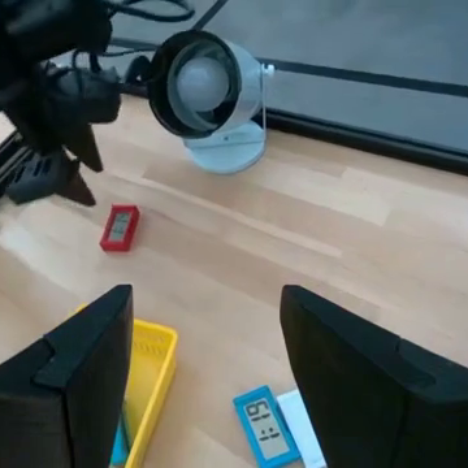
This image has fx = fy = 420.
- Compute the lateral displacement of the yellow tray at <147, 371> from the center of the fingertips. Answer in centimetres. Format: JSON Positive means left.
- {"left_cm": 3.9}
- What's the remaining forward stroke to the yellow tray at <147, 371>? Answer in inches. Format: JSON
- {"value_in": 10.0}
